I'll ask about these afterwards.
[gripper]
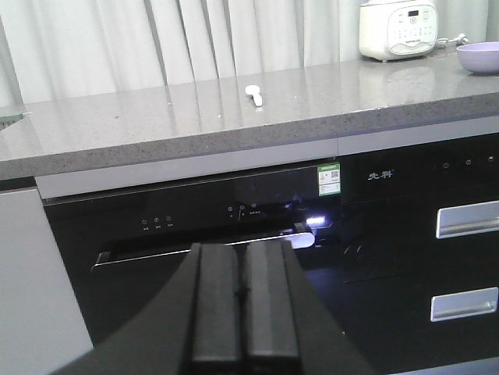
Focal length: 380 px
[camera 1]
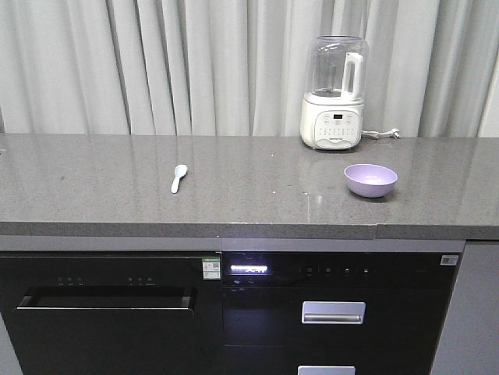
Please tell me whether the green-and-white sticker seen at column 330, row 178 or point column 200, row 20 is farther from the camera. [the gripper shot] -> Point column 200, row 20.
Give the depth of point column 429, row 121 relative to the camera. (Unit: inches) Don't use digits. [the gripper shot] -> Thirty inches.
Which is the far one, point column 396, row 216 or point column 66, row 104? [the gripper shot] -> Point column 66, row 104.
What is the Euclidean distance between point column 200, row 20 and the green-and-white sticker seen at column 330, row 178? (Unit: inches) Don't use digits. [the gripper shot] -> Thirty inches.
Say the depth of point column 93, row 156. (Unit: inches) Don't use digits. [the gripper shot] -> Twenty-nine inches.
